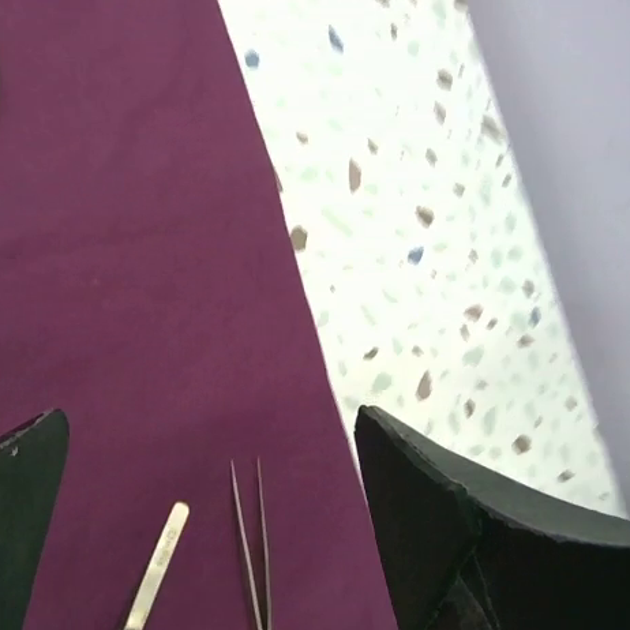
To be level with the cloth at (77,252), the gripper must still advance 14.2 cm.
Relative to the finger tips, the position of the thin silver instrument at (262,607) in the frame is lower.
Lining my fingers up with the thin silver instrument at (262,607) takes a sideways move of 2.0 cm right.
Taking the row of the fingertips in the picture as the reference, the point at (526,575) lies below it.
